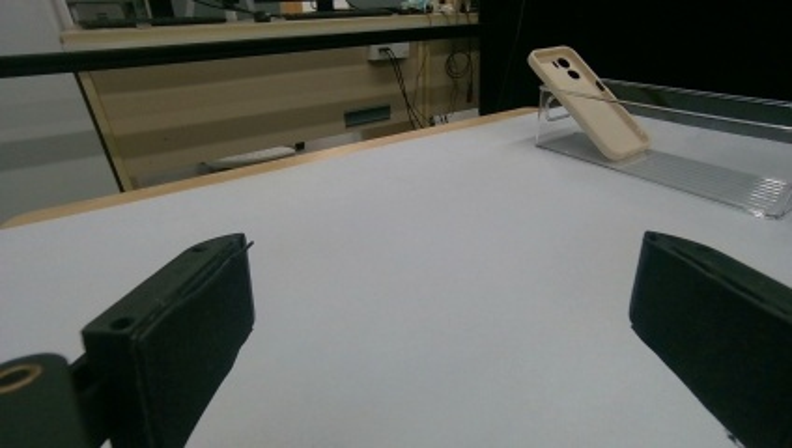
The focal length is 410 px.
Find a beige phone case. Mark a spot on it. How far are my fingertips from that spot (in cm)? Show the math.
Where the fingertips would meet: at (431, 250), depth ≈ 11.4 cm
Beige phone case: at (589, 101), depth ≈ 48.1 cm
Ahead = object depth − fingertip depth = 48.1 − 11.4 = 36.7 cm
Right of the fingertips ≈ 22.0 cm
Down from the fingertips ≈ -15.4 cm
Straight-line distance = √(ahead² + right² + down²) = √(36.7² + 22.0² + (-15.4)²) = 45.5 cm
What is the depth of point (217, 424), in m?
0.182
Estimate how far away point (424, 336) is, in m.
0.225
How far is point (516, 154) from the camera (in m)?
0.489
